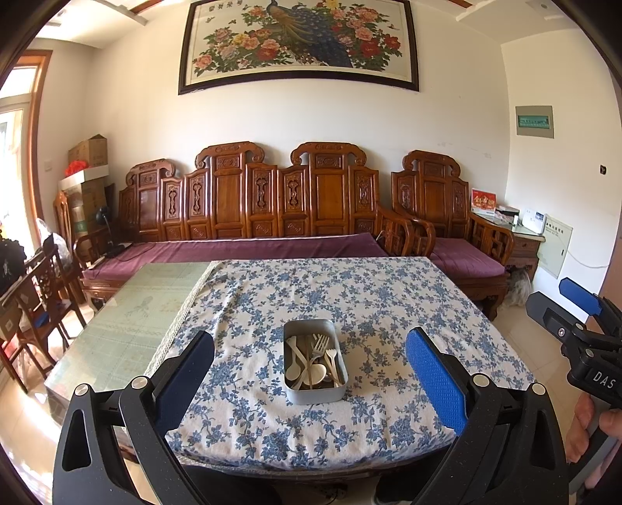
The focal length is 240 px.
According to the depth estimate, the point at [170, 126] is 1.38 meters from the camera.
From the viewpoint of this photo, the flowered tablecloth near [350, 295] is 0.77 meters away.
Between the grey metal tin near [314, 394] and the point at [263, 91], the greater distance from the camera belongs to the point at [263, 91].
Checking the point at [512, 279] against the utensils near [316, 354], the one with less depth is the utensils near [316, 354].
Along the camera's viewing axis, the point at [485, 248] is 1.39 meters out.
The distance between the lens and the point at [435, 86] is 1.30 meters.
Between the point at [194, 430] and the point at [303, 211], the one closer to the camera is the point at [194, 430].
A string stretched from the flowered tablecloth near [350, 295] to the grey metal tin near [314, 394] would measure 0.42 meters.
